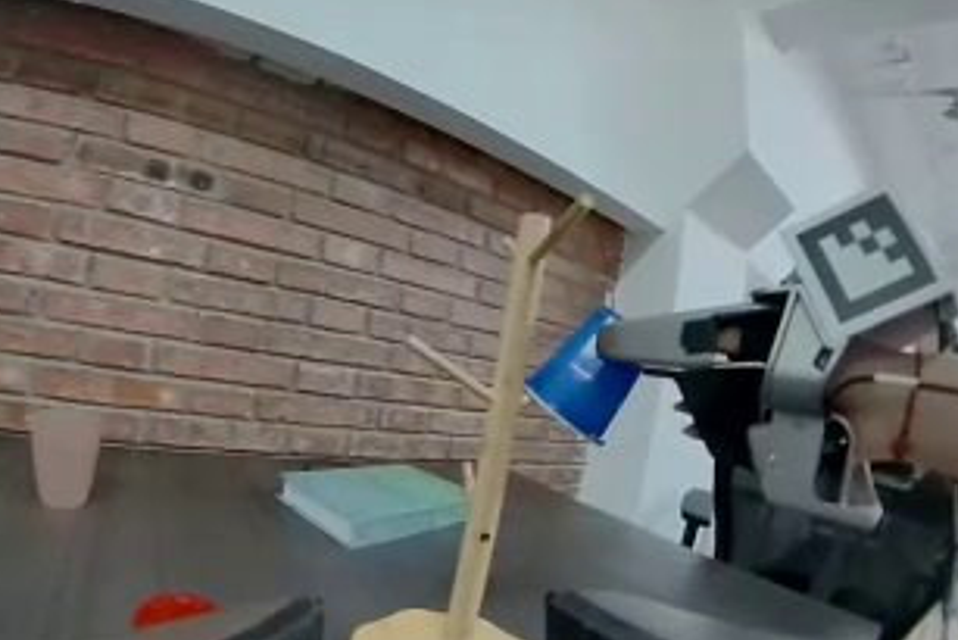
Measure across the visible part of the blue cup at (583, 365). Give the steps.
Physical size ≈ 5.6 cm
Edges: (561, 343), (623, 405)
Size in the image = √((623 − 561)² + (405 − 343)²) = 88 px
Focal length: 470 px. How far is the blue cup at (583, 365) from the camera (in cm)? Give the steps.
Depth = focal length × physical size / size in the image = 470 × 5.6 / 88 = 29.9 cm
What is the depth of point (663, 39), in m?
1.091
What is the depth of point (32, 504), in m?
0.411
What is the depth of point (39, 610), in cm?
26.7
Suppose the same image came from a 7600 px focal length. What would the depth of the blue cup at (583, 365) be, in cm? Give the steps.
Depth = focal length × physical size / size in the image = 7600 × 5.6 / 88 = 483.6 cm
